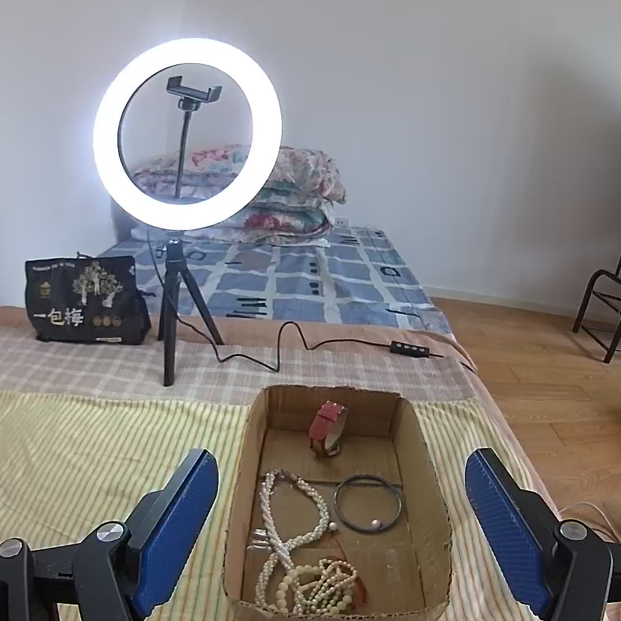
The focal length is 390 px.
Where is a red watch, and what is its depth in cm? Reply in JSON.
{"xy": [330, 421], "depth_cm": 39.2}
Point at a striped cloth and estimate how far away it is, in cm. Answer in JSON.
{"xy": [55, 463], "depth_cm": 33.6}
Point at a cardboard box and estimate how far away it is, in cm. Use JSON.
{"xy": [403, 565], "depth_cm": 30.3}
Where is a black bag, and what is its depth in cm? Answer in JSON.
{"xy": [84, 300], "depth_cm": 53.2}
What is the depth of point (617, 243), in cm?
172.9
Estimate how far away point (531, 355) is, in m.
1.471
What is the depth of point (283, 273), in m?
0.997
